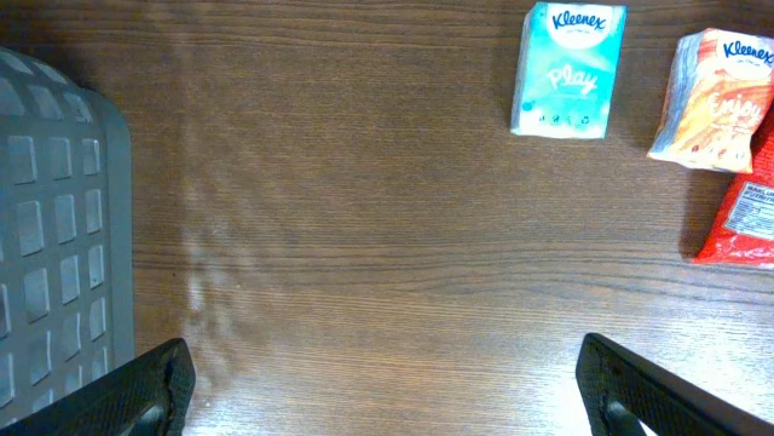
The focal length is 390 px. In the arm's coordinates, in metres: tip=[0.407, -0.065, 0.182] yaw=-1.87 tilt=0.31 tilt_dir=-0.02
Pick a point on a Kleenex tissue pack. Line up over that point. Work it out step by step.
Kleenex tissue pack: pixel (573, 32)
Going straight down, the gripper lands at: (410, 224)
Gap right in the image: about 0.095 m
Gap up in the image: about 0.120 m
Image right, in the arm's axes = (cos(yaw), sin(yaw)) = (cos(-1.87), sin(-1.87)) = (-0.295, -0.956)
Image up, in the arm's axes = (-sin(yaw), cos(yaw)) = (0.956, -0.295)
Move = gap right * image right + gap up * image up = 0.095 * (-0.295, -0.956) + 0.120 * (0.956, -0.295) = (0.087, -0.126) m
Target = tip + move = (0.407, -0.065) + (0.087, -0.126) = (0.494, -0.191) m
Distance to move = sqrt(0.087^2 + (-0.126)^2) = 0.153 m
Already lined up (within 0.02 m)? 0.153 >= 0.02, so no
